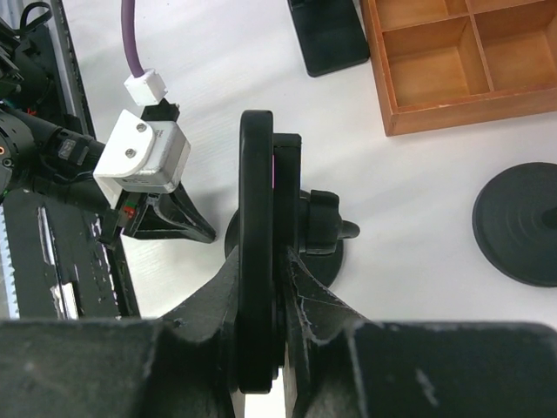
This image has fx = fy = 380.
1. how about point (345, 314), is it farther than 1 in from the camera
Yes.
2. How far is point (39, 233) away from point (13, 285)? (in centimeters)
6.3
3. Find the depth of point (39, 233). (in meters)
0.422
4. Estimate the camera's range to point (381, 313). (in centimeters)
34.7
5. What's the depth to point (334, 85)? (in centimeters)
41.1
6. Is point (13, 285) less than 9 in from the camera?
No.
